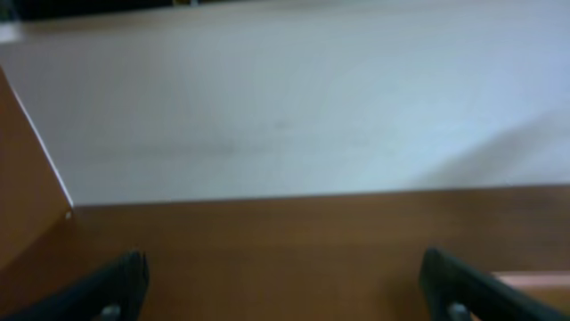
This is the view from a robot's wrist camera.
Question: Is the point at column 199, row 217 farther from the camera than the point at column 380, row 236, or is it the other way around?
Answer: My answer is the point at column 199, row 217.

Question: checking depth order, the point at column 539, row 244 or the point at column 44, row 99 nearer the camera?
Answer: The point at column 539, row 244, by the look of it.

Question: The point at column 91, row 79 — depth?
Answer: Depth: 0.538 m.

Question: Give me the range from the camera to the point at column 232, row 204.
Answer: I'd estimate 0.638 m.

